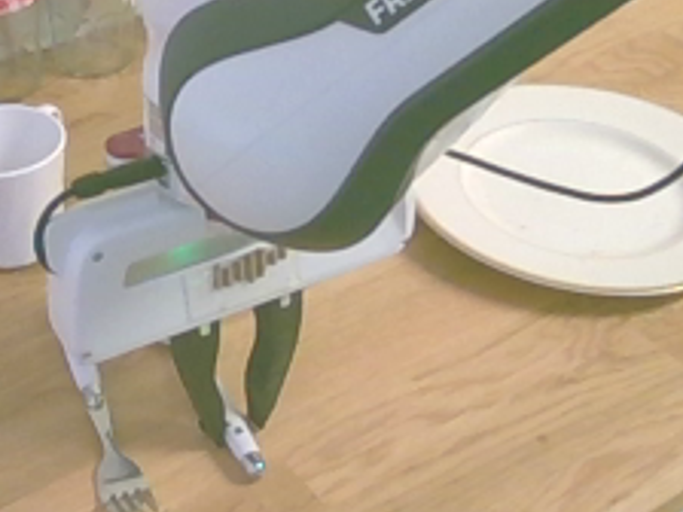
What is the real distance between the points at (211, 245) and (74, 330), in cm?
7.8
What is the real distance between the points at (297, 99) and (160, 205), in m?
0.186
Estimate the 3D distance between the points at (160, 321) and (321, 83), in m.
0.237
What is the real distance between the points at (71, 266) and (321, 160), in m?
0.193
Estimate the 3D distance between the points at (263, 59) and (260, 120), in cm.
2.0
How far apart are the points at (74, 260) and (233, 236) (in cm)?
8.4
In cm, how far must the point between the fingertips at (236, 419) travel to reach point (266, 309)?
7.9
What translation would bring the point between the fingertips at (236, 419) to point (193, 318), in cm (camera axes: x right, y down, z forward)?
-2.4, -6.4, -8.1
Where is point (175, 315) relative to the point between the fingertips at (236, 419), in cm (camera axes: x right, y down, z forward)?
-3.3, -6.7, -8.8
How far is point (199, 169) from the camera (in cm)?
41.2
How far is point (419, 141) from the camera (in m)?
0.375
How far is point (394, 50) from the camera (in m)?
0.362
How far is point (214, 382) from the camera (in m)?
0.636
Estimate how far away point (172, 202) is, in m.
0.558
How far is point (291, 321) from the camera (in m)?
0.640
